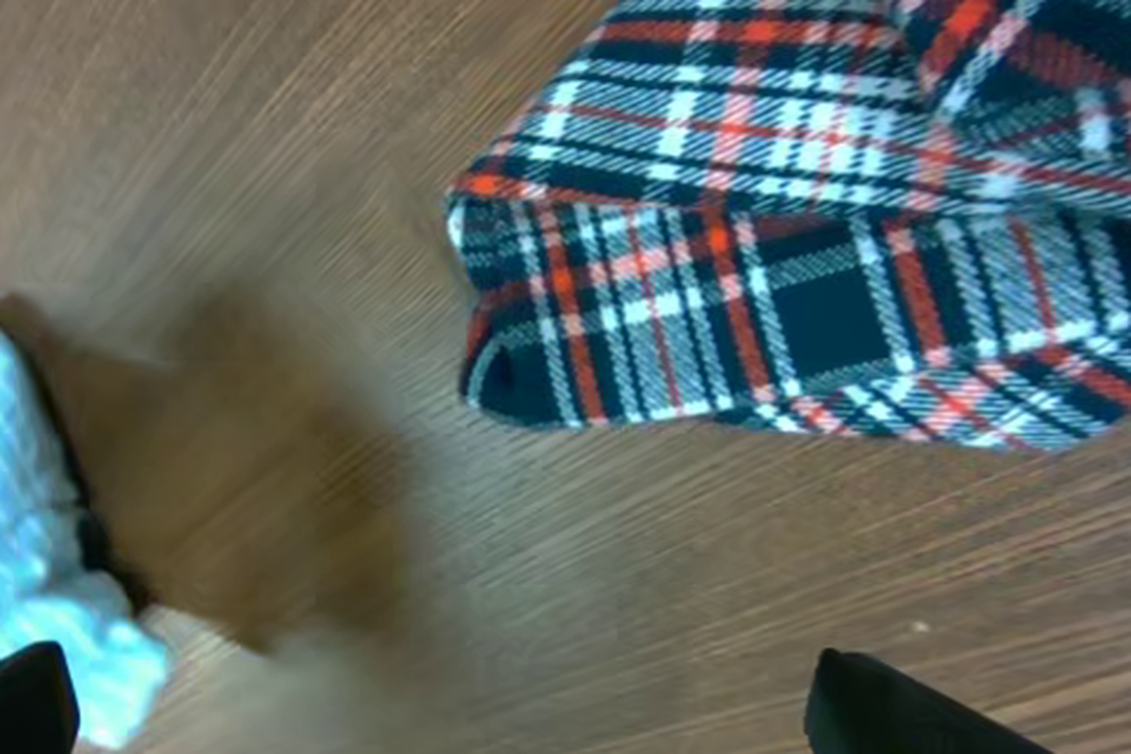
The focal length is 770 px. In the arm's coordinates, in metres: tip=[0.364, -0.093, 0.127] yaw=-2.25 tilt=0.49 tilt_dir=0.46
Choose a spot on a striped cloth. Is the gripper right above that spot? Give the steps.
Striped cloth: pixel (835, 215)
Going straight down, the gripper lands at: (675, 429)
Error right in the picture ≈ 0.035 m
Error up in the picture ≈ 0.058 m
Picture right, in the arm's axes = (cos(yaw), sin(yaw)) = (cos(-2.25), sin(-2.25)) = (-0.628, -0.778)
Picture up, in the arm's axes = (-sin(yaw), cos(yaw)) = (0.778, -0.628)
Move = error right * picture right + error up * picture up = 0.035 * (-0.628, -0.778) + 0.058 * (0.778, -0.628) = (0.023, -0.064) m
Goal = tip + move = (0.364, -0.093) + (0.023, -0.064) = (0.387, -0.157) m
Distance to move = sqrt(0.023^2 + (-0.064)^2) = 0.068 m
Lined up (within 0.02 m)? 0.068 >= 0.02, so no
